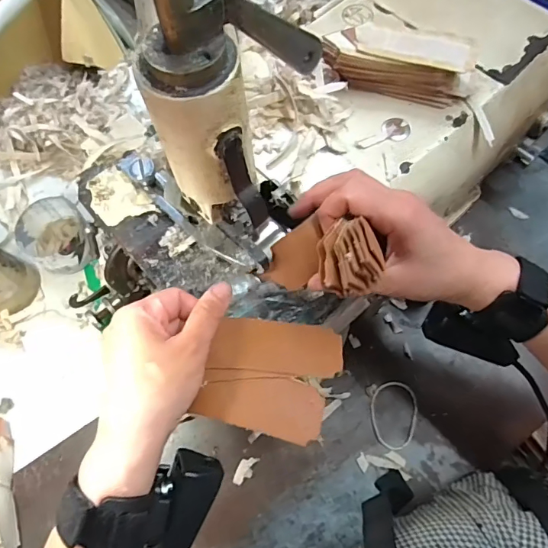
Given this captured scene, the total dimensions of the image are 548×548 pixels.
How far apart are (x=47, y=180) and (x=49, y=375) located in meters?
0.23

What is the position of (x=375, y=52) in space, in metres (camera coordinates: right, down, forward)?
(0.085, -0.184, 0.371)

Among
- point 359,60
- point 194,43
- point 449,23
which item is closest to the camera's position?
point 194,43

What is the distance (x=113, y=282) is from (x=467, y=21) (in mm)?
414

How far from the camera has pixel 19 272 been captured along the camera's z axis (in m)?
0.46

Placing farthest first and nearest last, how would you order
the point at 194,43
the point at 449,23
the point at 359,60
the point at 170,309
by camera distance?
1. the point at 449,23
2. the point at 359,60
3. the point at 170,309
4. the point at 194,43

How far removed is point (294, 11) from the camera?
58.1 cm

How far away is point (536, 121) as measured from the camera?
1.532ft

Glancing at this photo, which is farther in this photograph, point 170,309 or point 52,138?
point 52,138

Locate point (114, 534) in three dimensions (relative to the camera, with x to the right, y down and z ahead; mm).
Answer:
(-84, 138, 236)

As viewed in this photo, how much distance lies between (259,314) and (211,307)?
50 millimetres

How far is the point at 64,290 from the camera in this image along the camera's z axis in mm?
487

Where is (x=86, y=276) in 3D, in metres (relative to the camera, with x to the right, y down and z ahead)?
(-0.206, 0.003, 0.491)

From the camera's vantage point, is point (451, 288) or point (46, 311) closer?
point (451, 288)

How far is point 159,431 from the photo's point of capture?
0.26 meters

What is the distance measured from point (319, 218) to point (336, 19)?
24.7 centimetres

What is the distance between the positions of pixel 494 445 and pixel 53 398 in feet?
1.41

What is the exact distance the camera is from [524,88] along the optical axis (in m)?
0.41

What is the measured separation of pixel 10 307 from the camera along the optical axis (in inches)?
18.12

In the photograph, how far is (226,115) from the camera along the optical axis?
21.4 cm

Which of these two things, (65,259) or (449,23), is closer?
(449,23)

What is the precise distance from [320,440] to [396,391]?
0.09 m

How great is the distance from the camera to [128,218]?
1.185 feet
